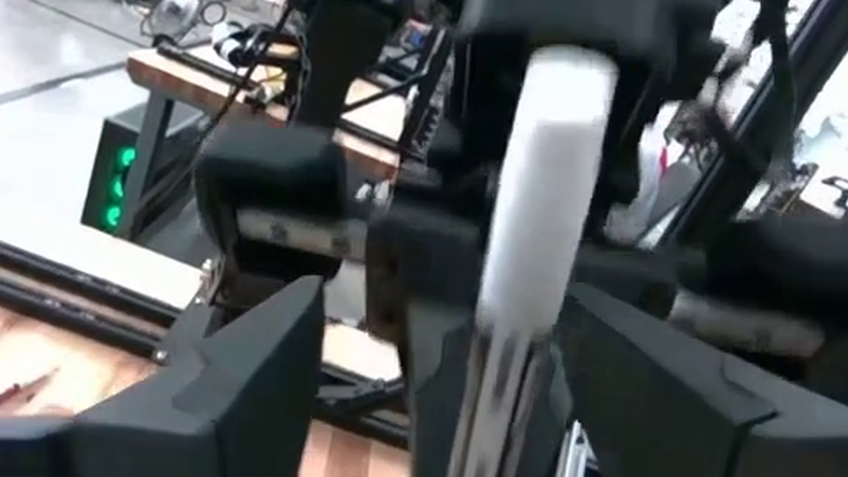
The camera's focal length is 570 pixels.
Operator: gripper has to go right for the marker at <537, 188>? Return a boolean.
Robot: true
